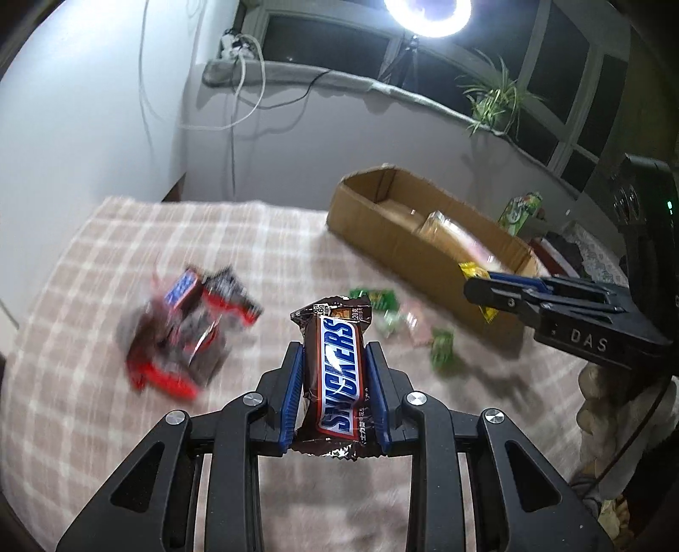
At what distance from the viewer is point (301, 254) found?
0.269m

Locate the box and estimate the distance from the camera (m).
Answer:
(382, 229), 0.255 m

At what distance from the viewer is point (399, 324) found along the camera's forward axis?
0.233 metres

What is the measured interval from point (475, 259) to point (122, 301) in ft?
1.137

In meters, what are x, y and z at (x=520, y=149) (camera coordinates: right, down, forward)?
(0.637, -0.457, 0.643)

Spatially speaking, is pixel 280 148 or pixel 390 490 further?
pixel 280 148

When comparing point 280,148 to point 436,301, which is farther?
point 280,148

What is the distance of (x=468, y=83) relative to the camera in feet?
1.841

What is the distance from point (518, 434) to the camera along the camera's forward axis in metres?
0.053

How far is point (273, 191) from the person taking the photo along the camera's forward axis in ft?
2.301

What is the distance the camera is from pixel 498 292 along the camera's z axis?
0.154m

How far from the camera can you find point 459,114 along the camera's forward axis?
1.896 feet

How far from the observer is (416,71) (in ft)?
1.736

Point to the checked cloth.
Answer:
(85, 297)

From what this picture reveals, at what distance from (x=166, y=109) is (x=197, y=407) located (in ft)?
1.913

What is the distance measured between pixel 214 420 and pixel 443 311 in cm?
24.6

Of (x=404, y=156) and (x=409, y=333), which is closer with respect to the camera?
(x=409, y=333)

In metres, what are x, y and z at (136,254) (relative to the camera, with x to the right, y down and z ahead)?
(-0.204, -0.029, 0.211)

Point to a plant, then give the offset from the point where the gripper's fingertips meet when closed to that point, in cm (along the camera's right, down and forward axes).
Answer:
(496, 102), offset (46.5, -55.3, 37.8)

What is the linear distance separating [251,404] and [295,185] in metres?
0.704
